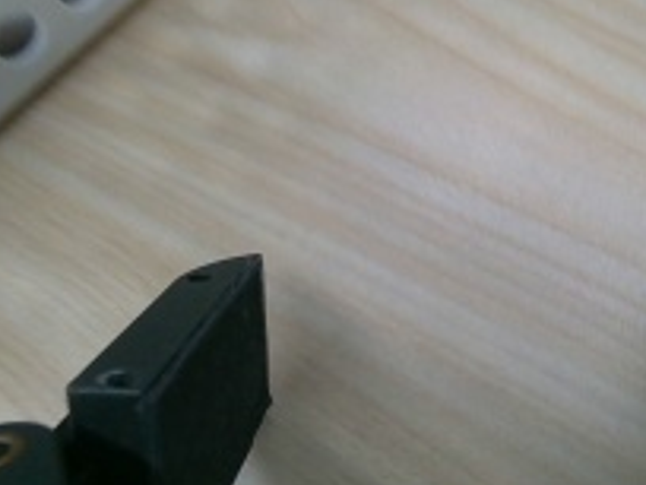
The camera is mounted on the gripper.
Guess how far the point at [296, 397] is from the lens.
The camera is separated from the point at [296, 397] by 11.0 centimetres.

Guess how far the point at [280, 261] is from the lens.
The camera is separated from the point at [280, 261] by 12.0 centimetres.

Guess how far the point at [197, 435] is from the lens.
The camera is separated from the point at [197, 435] by 7.0 centimetres.

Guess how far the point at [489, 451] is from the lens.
The camera is separated from the point at [489, 451] by 10.2 centimetres.

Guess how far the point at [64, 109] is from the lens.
The camera is separated from the point at [64, 109] by 13.9 centimetres.

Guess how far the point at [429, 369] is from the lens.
The camera is separated from the point at [429, 369] by 10.9 centimetres.

